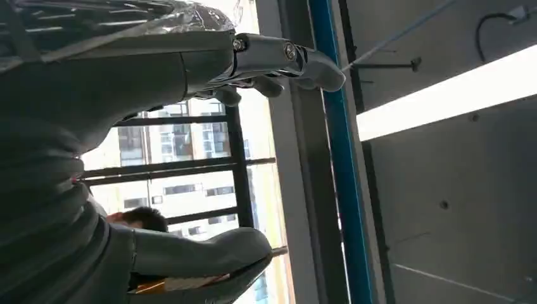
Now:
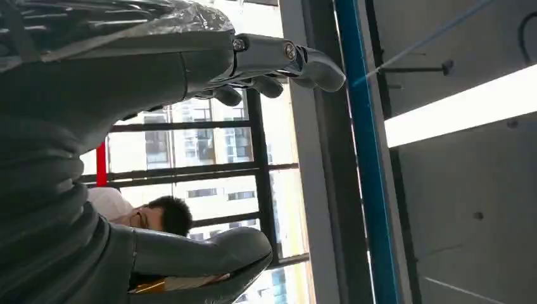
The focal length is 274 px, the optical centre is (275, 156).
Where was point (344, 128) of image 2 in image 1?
[319, 123]
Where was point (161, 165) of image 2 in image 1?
[136, 162]
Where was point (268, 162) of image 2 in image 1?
[246, 157]
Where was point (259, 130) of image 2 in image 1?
[236, 125]
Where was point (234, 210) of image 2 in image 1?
[213, 206]
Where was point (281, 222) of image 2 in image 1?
[259, 217]
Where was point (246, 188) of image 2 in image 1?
[224, 183]
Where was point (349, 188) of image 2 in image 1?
[325, 181]
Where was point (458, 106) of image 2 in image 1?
[422, 102]
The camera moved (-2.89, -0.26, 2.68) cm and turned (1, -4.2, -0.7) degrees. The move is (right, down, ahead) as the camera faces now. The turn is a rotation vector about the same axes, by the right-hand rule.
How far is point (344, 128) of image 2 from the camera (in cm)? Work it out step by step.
In image 1: (319, 123)
Lens distortion: small
With the camera's turn undone = (319, 123) rotated by (-1, 4.2, 0.7) degrees = (340, 128)
Disparity in x = 340 − 344 = -4 px, too small to triangulate
Estimated depth ≈ 268.5 cm
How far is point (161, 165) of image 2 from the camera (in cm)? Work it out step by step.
In image 1: (136, 162)
Lens distortion: small
With the camera's turn undone = (136, 162) rotated by (-1, 4.2, 0.7) degrees = (160, 165)
Disparity in x = 160 − 161 = -1 px, too small to triangulate
Estimated depth ≈ 274.5 cm
